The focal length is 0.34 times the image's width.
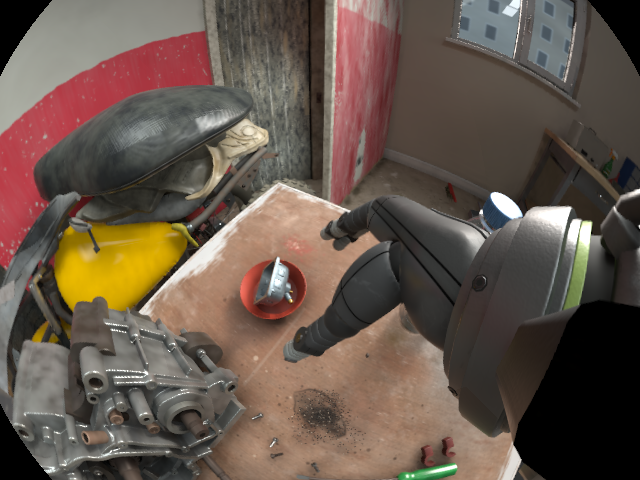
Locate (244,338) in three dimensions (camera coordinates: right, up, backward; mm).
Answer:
(-104, -135, -264)

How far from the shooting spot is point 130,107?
282mm

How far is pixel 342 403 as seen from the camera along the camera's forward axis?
0.689 ft

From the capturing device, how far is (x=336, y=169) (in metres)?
1.101

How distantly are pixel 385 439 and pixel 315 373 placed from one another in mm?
129

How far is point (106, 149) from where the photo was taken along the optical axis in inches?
10.02

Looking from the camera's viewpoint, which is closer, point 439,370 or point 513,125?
point 439,370

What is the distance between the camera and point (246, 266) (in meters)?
0.342

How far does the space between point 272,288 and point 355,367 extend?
0.486 feet

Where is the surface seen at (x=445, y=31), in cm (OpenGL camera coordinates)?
(86.7, 144.0, -80.8)

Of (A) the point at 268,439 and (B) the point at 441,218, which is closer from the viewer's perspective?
(B) the point at 441,218

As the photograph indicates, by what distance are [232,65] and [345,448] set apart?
142.1 centimetres

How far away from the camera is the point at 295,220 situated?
41.1cm

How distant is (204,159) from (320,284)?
538 millimetres

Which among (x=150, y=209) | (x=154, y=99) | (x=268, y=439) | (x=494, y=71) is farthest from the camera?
(x=494, y=71)

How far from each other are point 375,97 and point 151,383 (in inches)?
59.08

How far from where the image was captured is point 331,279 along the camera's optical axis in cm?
32.9

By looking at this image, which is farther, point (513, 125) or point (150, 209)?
point (513, 125)

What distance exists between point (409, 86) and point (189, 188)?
5.454 feet

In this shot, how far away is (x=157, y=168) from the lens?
1.059ft

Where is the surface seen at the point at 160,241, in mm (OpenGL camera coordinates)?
(-440, -4, -486)

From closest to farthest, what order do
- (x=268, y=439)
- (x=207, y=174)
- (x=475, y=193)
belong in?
(x=268, y=439) < (x=207, y=174) < (x=475, y=193)

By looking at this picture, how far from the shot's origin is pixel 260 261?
0.349 metres
